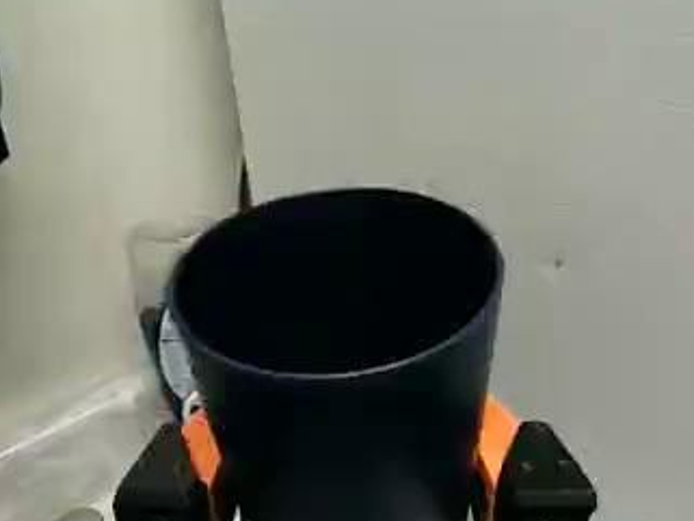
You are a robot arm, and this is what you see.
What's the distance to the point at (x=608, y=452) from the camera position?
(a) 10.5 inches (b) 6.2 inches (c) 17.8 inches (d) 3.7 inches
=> a
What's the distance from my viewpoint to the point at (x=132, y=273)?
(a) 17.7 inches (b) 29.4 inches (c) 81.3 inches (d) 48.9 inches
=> a
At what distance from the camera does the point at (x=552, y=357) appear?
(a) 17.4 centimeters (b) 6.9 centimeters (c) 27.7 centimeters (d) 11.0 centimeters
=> c
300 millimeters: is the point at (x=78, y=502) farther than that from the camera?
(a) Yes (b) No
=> a
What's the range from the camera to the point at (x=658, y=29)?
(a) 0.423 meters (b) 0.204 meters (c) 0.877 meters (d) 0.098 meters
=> b
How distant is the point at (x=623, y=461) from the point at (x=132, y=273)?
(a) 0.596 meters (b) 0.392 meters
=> b
